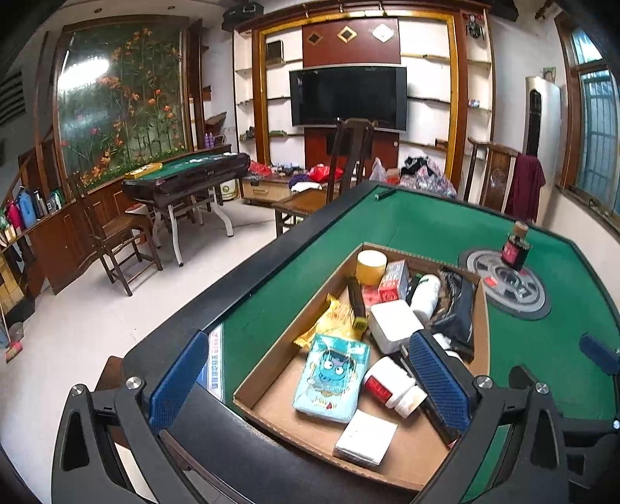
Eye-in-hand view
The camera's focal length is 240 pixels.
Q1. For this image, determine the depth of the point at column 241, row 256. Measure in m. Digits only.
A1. 1.776

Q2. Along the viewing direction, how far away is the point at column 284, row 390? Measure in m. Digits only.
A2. 0.207

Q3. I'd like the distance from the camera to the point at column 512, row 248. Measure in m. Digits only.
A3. 0.348

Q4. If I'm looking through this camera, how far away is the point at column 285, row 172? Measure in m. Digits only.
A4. 2.607

